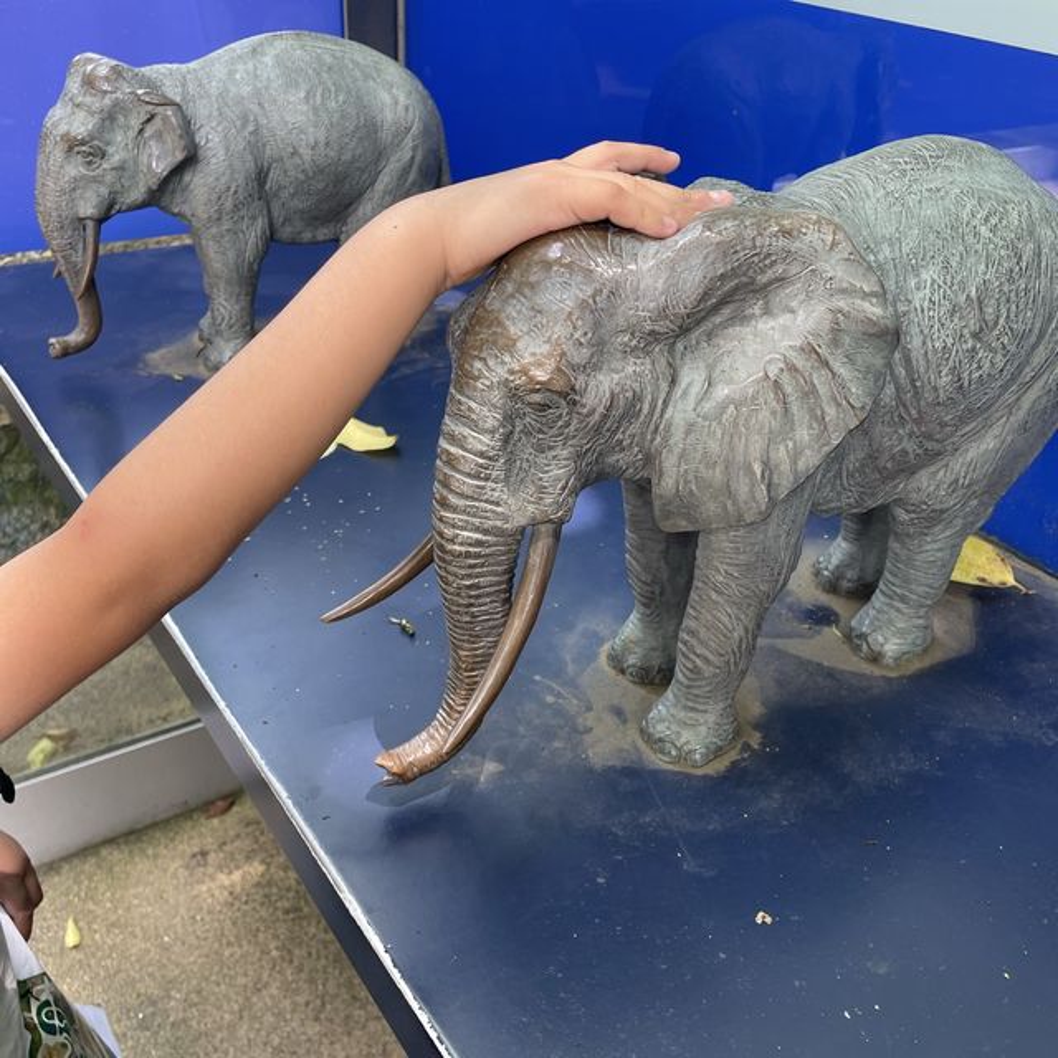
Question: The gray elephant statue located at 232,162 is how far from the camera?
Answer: 143 cm

